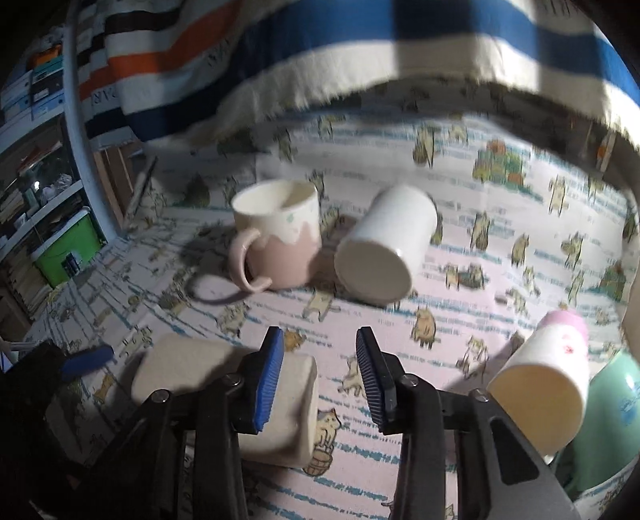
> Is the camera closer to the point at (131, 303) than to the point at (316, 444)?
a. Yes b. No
b. No
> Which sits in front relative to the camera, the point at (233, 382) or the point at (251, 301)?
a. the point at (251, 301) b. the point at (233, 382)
b. the point at (233, 382)
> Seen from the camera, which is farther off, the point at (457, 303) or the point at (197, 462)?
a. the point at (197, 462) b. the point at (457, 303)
b. the point at (457, 303)
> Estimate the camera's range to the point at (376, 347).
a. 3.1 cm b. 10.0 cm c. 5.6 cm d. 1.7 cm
b. 10.0 cm
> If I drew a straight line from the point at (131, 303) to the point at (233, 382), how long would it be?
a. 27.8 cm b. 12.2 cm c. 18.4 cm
a. 27.8 cm
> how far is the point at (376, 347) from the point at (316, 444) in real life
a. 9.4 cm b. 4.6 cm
a. 9.4 cm
